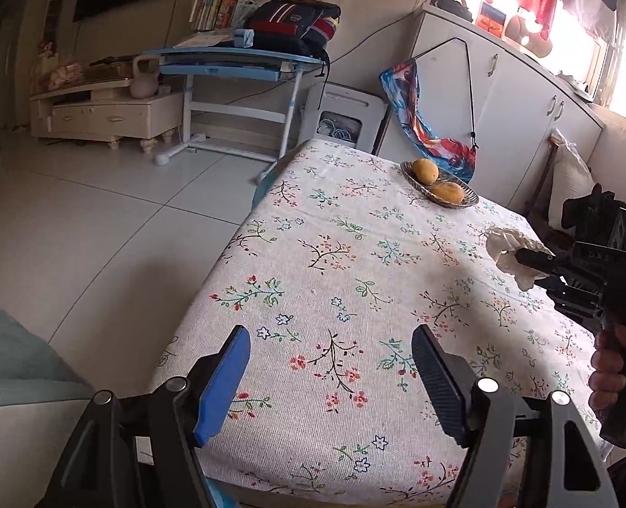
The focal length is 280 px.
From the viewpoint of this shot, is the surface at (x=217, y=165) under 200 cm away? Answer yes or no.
Yes.
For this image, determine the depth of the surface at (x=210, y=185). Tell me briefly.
Around 114.7 cm.
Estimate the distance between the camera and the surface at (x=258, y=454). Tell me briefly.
The depth is 11.7 cm.
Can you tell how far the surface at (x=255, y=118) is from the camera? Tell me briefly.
I'd say 141.3 cm.
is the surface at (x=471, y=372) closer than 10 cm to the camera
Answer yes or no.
Yes.
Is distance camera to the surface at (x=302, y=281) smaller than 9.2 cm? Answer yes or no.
No.
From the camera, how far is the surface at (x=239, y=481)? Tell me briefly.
Maybe 12.2 cm.
